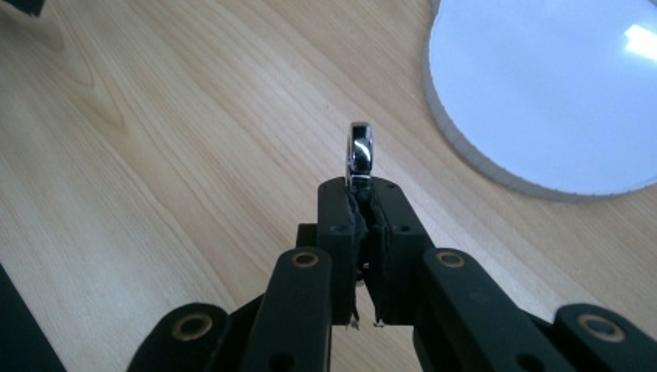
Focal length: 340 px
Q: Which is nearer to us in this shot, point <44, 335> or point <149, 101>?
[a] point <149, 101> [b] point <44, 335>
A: b
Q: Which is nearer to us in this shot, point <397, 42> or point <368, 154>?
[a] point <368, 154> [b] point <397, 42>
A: a
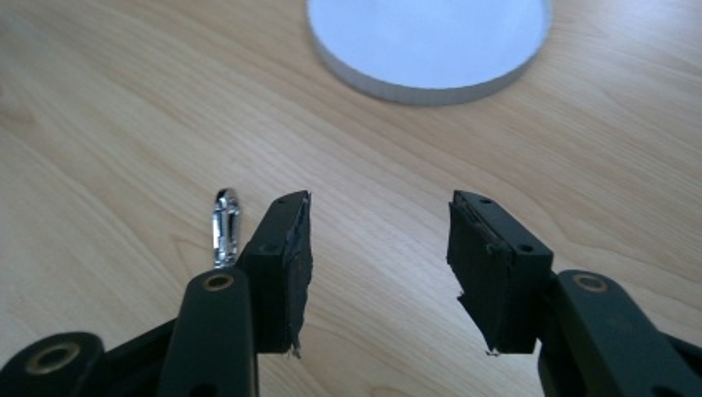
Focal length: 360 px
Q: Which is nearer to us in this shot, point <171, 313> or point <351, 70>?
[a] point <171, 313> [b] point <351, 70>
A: a
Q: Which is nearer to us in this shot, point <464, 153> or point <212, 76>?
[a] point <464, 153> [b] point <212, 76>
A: a
